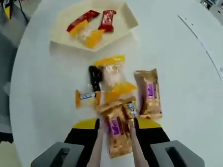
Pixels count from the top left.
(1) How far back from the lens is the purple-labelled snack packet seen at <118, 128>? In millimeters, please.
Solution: Roughly 140 mm from the viewpoint.
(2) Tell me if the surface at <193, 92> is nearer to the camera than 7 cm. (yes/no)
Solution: No.
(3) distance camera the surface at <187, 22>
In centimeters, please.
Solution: 26.5 cm or so.
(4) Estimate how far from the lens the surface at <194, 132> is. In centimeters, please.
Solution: Around 14.3 cm.
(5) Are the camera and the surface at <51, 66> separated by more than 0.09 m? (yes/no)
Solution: Yes.
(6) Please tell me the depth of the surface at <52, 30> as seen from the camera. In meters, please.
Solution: The surface at <52, 30> sits about 0.232 m away.
